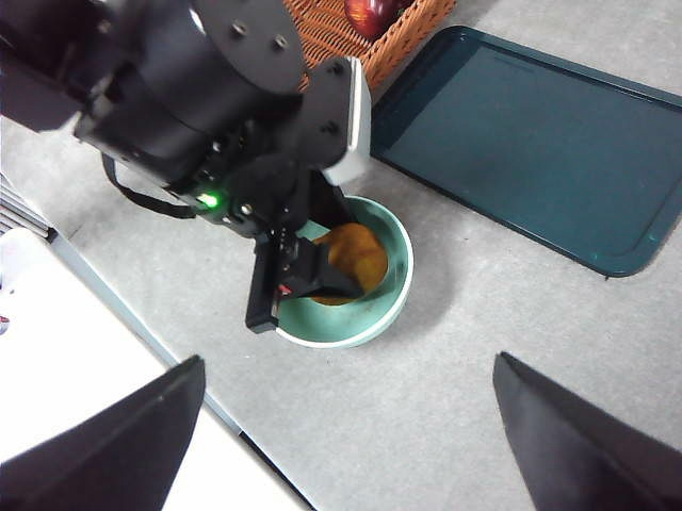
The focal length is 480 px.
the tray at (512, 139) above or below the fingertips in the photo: Above
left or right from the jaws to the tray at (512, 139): Right
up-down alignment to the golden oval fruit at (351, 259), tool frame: Down 5 cm
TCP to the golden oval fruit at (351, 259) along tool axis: 20 cm
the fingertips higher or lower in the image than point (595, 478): Higher
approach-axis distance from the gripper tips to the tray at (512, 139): 31 cm
